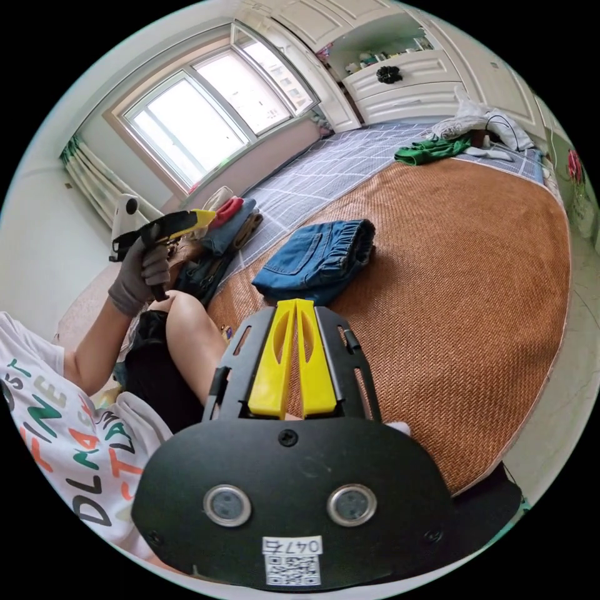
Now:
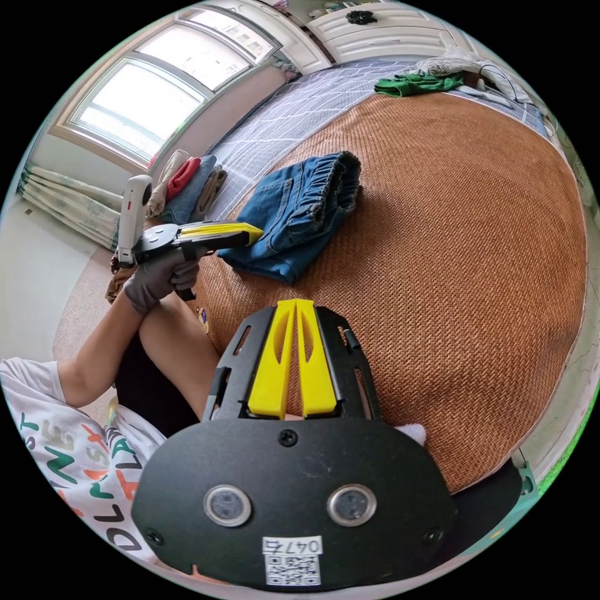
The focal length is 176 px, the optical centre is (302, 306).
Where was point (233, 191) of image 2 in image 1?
[268, 234]
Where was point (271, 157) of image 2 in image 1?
[304, 212]
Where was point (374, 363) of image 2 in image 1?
[376, 372]
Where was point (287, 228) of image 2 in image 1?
[320, 271]
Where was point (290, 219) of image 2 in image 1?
[323, 265]
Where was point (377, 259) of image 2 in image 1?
[381, 299]
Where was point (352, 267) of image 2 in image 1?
[362, 305]
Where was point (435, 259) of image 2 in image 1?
[425, 300]
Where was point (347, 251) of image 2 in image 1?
[360, 293]
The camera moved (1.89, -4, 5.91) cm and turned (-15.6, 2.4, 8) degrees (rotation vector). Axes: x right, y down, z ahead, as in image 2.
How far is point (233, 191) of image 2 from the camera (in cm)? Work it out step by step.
Match in image 1: (268, 234)
Lens distortion: too large to triangulate
Depth by eye: about 44.7 cm
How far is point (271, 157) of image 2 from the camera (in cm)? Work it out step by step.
Match in image 1: (304, 212)
Lens distortion: too large to triangulate
Depth by eye: about 39.9 cm
